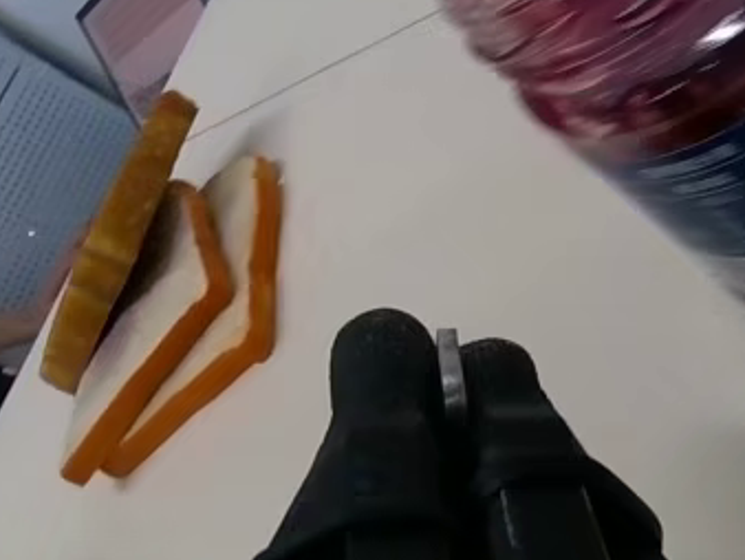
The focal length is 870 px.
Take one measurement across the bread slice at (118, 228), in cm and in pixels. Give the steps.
Actual span ≈ 14.6 cm
Endpoints: (51, 382), (178, 96)
Span in pixels = √((178 - 51)² + (382 - 96)²) = 313 px
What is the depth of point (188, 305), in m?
0.317
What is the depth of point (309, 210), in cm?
33.6
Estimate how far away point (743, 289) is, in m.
0.135
